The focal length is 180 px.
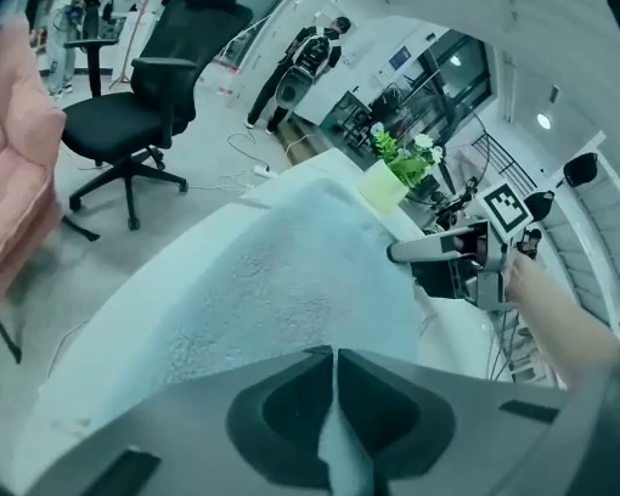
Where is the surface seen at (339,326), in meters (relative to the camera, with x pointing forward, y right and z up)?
(0.134, 0.022, -0.061)

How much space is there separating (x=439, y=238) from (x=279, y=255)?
0.177 m

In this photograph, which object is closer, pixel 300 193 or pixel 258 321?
pixel 258 321

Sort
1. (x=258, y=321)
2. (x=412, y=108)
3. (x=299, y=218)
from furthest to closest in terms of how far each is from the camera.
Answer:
(x=412, y=108) > (x=299, y=218) > (x=258, y=321)

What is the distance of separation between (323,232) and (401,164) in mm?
283

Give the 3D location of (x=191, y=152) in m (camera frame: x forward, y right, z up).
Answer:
(1.229, -0.914, 0.733)

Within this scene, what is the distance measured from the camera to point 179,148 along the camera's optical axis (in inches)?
46.37

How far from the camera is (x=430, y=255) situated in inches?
7.28

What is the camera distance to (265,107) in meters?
2.241

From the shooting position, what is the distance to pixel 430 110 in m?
3.553

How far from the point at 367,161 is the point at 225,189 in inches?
114.74

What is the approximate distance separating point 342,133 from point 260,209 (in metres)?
3.934

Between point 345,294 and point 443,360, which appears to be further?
point 443,360

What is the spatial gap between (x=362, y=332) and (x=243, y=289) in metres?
0.099

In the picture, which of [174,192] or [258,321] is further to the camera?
[174,192]

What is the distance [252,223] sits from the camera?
0.152m

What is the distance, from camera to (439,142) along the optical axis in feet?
3.213

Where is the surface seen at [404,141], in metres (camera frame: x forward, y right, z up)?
(4.130, 2.400, 2.872)

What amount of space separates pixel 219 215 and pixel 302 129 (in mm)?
2805

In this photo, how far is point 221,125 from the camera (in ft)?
5.494

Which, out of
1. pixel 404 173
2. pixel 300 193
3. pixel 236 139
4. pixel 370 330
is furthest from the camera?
pixel 236 139

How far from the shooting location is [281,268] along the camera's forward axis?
14.3 centimetres

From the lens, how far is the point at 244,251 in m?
0.138
